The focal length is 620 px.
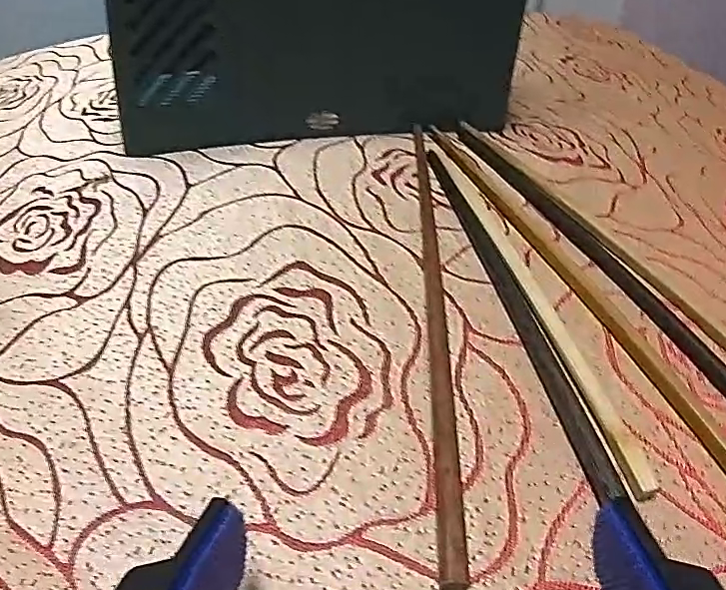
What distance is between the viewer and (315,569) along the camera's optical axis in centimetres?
13.6

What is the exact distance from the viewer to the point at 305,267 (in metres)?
0.228

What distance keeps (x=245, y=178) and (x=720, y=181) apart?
26.7 cm

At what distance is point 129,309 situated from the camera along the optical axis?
206 mm

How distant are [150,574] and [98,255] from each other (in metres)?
0.174

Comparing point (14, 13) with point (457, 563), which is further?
point (14, 13)

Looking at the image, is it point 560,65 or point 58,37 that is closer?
point 560,65

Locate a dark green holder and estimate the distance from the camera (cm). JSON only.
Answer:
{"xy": [315, 31], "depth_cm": 27.7}

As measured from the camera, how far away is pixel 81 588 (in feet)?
0.416

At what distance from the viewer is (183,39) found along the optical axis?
26.6 cm

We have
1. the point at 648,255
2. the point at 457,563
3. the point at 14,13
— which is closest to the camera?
the point at 457,563

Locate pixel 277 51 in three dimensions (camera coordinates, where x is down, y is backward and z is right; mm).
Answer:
(-118, -280, -43)

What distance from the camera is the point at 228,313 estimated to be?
0.678 feet

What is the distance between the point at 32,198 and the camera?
26.8 cm

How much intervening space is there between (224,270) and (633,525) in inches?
6.69

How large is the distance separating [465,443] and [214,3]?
0.222 metres

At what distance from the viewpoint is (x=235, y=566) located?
0.353ft

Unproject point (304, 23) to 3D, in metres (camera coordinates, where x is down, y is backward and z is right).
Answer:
(-0.130, -0.274, -0.030)
